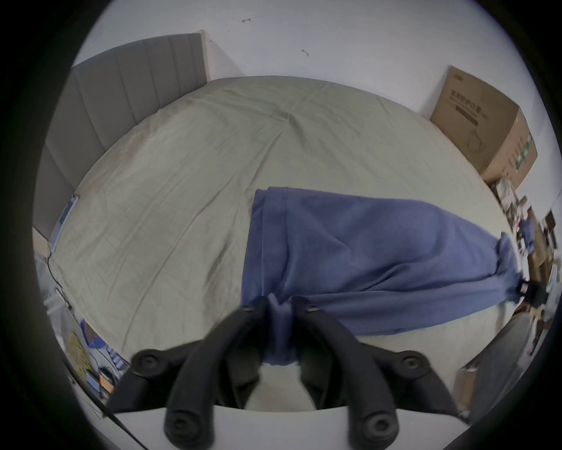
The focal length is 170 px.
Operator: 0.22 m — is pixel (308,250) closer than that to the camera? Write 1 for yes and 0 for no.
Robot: 1
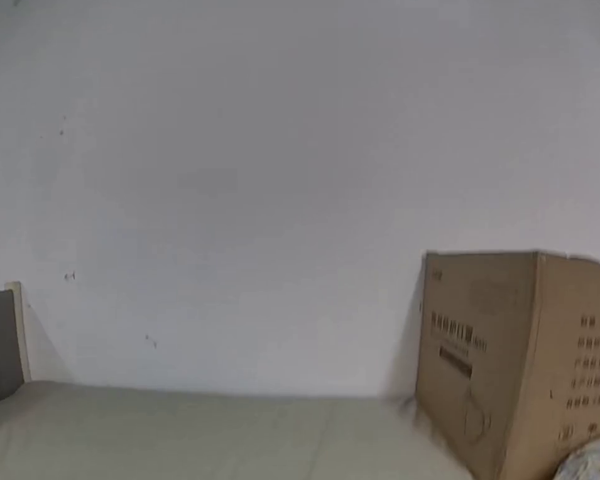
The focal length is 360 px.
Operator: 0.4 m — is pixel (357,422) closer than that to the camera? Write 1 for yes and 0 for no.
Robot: 0
